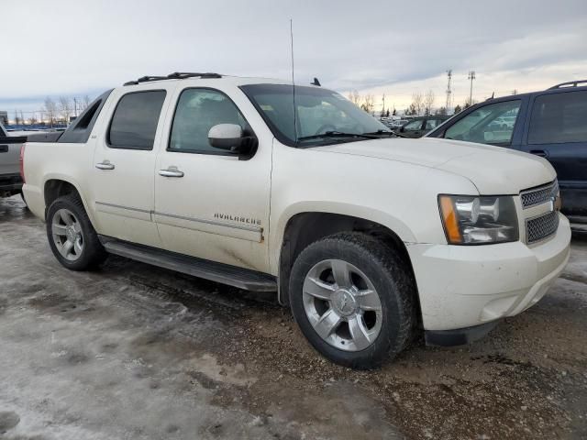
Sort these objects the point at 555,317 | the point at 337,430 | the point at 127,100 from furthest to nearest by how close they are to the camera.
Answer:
the point at 127,100 > the point at 555,317 > the point at 337,430

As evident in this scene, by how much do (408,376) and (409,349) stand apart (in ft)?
1.17

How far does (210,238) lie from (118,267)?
1.99 metres

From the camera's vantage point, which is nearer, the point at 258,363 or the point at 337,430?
the point at 337,430

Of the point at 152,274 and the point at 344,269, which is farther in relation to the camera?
the point at 152,274

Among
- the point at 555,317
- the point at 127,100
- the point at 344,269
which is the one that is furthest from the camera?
the point at 127,100

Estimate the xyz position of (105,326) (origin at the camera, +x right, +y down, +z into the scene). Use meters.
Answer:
(-1.42, 0.80, 3.60)

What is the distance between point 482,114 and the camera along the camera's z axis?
572 cm

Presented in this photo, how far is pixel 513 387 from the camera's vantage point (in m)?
2.75

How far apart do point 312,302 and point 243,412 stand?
0.83 metres

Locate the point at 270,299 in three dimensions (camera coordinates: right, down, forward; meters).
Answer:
(-0.20, 0.69, 4.16)

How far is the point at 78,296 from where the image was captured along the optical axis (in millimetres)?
4230

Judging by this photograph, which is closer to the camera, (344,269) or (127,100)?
(344,269)

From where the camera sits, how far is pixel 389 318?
270 cm

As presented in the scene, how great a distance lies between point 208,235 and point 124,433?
60.2 inches

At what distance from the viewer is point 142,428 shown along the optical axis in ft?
7.94

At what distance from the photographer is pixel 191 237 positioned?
3.71 metres

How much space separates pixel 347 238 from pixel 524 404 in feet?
4.29

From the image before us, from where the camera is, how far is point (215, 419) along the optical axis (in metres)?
2.49

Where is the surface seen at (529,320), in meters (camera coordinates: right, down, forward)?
(1.78, 0.76, 3.61)

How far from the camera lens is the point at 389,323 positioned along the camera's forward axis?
271 centimetres

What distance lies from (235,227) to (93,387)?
133 cm

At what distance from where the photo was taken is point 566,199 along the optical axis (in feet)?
16.8
